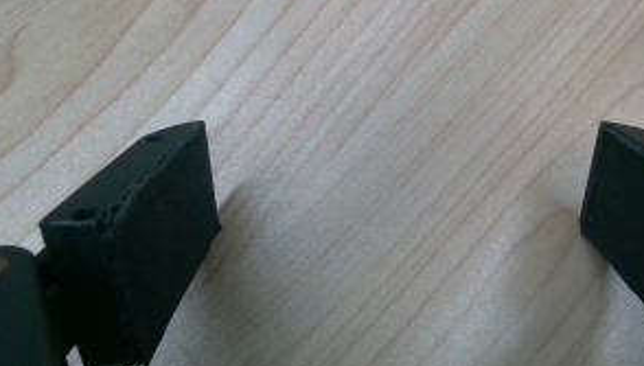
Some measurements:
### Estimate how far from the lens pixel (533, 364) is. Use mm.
Looks like 88 mm.

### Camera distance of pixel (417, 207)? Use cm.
Its depth is about 10.2 cm.

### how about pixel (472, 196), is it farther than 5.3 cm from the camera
yes

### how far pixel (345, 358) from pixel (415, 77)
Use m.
Roughly 0.066 m in a straight line.

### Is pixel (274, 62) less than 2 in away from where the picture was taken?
no

